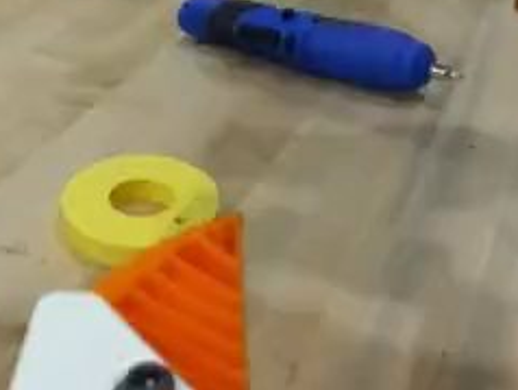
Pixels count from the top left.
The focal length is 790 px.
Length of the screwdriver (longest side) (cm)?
22.4 centimeters
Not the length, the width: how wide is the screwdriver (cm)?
4.2 centimeters
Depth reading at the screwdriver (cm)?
58.4 centimeters
